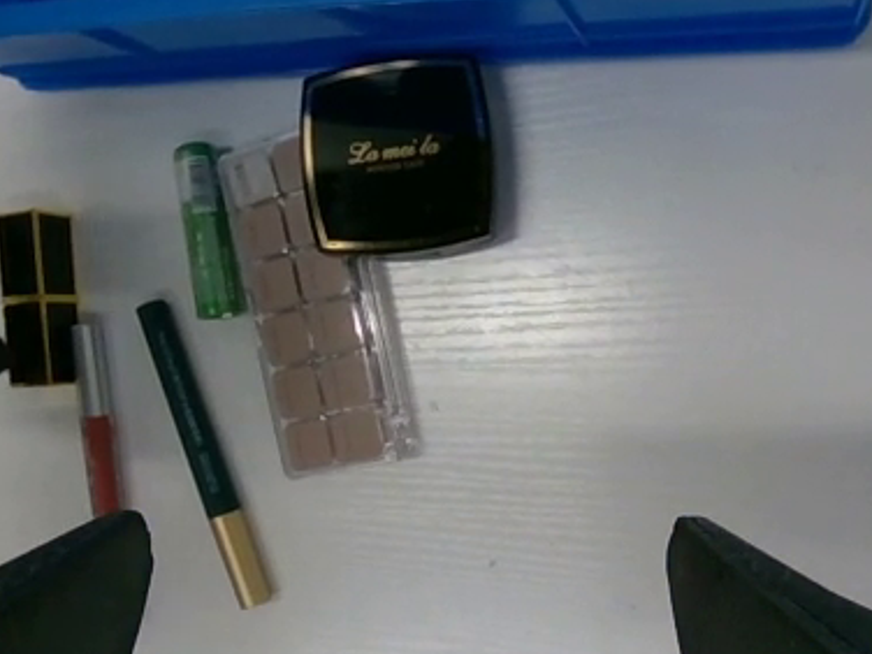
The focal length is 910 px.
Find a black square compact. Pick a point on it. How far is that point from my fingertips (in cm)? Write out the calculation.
Where the fingertips would meet: pixel (404, 534), depth ≈ 14.9 cm
Black square compact: pixel (397, 133), depth ≈ 31.1 cm
Ahead = object depth − fingertip depth = 31.1 − 14.9 = 16.2 cm
Right of the fingertips ≈ -0.9 cm
Down from the fingertips ≈ -11.6 cm
Straight-line distance = √(ahead² + right² + down²) = √(16.2² + (-0.9)² + (-11.6)²) = 19.9 cm
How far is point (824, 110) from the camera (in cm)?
28.8
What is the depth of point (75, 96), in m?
0.384
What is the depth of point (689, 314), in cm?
30.8
